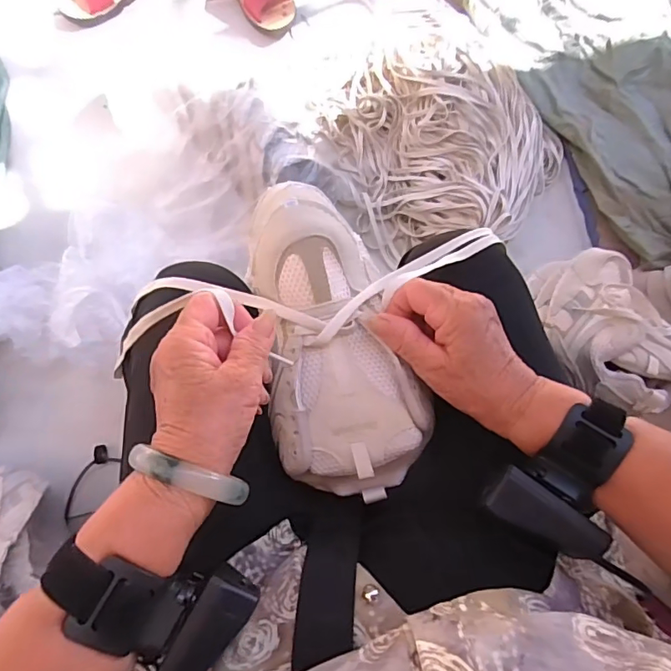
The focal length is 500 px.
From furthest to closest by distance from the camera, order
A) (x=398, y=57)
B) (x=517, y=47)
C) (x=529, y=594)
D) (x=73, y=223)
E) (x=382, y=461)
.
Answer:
1. (x=517, y=47)
2. (x=398, y=57)
3. (x=73, y=223)
4. (x=382, y=461)
5. (x=529, y=594)

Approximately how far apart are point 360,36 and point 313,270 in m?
0.72

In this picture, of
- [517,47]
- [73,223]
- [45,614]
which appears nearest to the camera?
[45,614]

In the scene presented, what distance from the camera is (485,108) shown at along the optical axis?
82.2cm

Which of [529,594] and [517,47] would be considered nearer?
[529,594]

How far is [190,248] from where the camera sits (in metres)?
0.76

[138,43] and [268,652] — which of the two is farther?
[138,43]

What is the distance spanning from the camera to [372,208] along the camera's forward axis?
32.55 inches

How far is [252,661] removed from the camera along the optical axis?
0.27 metres

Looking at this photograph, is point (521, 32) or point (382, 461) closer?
point (382, 461)

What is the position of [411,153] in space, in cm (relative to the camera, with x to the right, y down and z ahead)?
(12.6, -29.9, 83.2)

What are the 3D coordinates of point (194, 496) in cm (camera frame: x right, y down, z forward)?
(-7.1, 8.1, 25.6)

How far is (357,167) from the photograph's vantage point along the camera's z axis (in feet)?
2.84

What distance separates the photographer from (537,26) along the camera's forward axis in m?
0.97

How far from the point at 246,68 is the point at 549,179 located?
0.57m

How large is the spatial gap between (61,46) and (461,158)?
707mm

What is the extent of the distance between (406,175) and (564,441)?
63.4cm

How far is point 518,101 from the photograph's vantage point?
85.1cm

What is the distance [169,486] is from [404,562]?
0.473 ft

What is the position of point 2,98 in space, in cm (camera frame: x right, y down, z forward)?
(-54.8, -38.9, 82.9)

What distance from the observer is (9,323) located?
2.367 feet

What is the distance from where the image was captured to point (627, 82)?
93.8 cm

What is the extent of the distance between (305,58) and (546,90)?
0.43 meters
